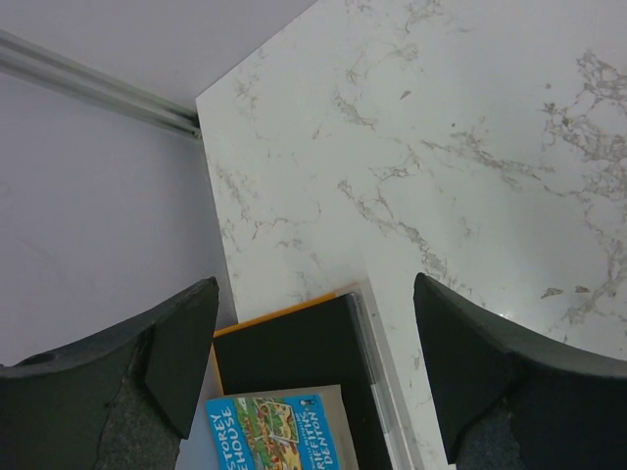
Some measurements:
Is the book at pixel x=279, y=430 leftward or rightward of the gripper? Left.
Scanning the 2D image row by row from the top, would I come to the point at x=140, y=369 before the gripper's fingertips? No.
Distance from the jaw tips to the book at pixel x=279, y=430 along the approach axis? About 1.6 centimeters.
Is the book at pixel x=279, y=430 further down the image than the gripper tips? Yes.
